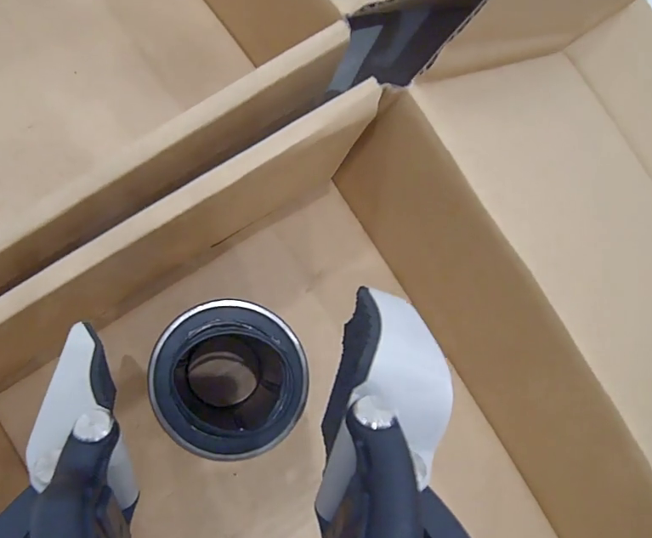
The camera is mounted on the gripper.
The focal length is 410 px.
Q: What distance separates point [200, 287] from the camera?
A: approx. 7.6 inches
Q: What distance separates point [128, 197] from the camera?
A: approx. 5.8 inches
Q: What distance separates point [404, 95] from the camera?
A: approx. 6.6 inches
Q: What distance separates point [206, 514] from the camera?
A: approx. 6.7 inches
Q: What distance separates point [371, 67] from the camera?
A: approx. 7.1 inches
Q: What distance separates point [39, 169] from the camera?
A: approx. 7.3 inches
